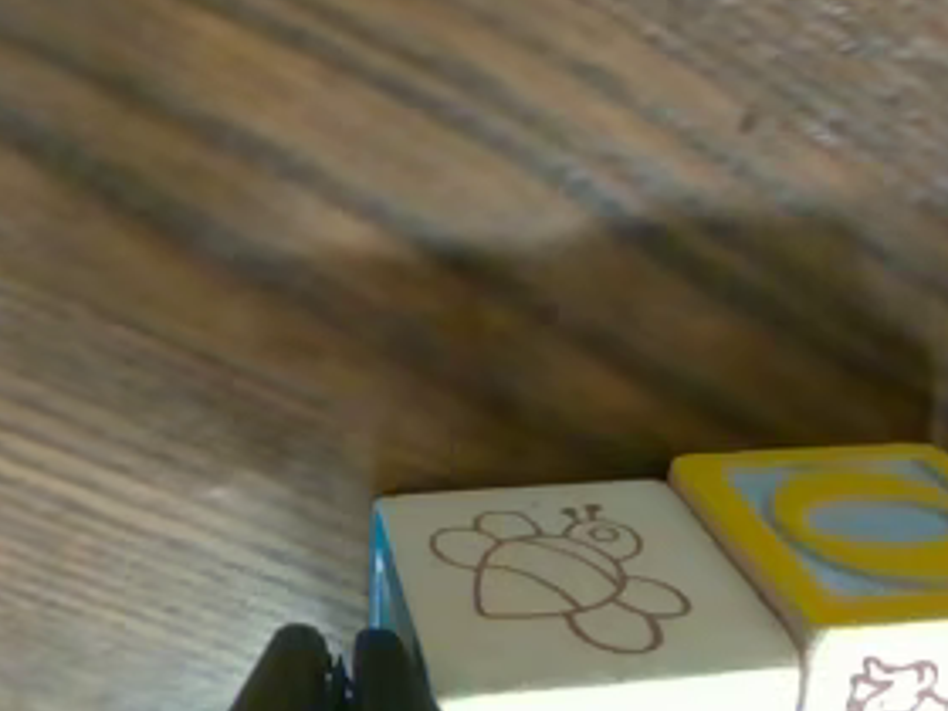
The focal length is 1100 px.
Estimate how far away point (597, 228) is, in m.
0.105
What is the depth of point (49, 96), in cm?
9.6
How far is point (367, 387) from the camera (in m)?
0.108
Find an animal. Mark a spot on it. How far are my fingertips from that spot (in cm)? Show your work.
Where the fingertips would meet: pixel (330, 684), depth ≈ 9.5 cm
Animal: pixel (550, 573), depth ≈ 9.8 cm
Ahead = object depth − fingertip depth = 9.8 − 9.5 = 0.3 cm
Right of the fingertips ≈ 2.0 cm
Down from the fingertips ≈ -0.9 cm
Total distance = √(ahead² + right² + down²) = √(0.3² + 2.0² + (-0.9)²) = 2.2 cm
